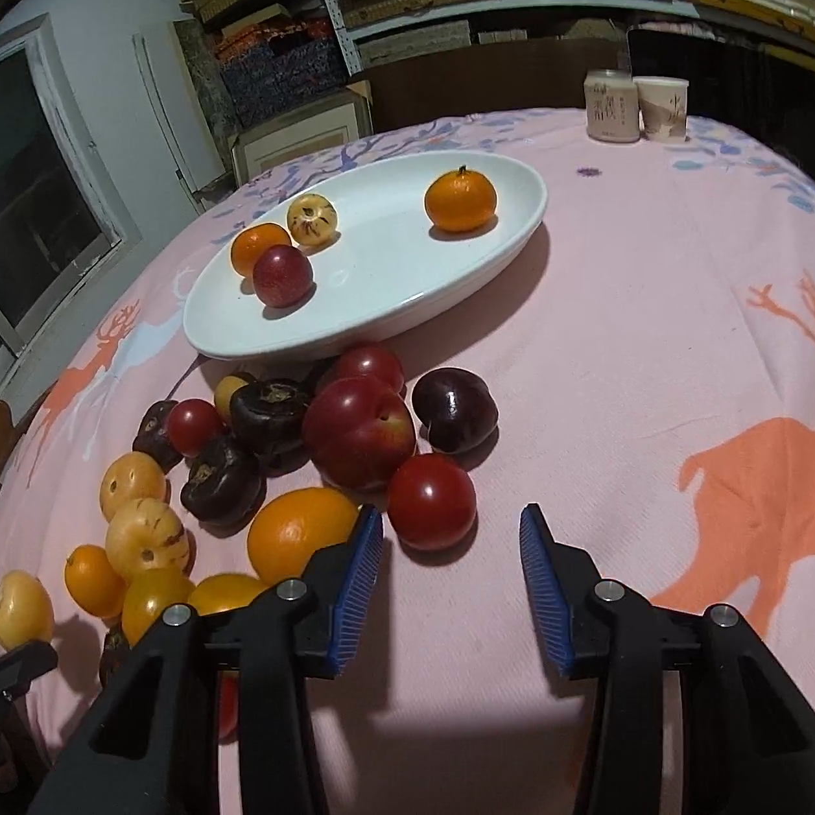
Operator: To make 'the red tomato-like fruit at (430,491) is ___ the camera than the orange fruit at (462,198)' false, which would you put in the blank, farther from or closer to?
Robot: Farther from.
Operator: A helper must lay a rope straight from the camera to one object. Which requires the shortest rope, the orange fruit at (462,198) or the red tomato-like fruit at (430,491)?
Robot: The red tomato-like fruit.
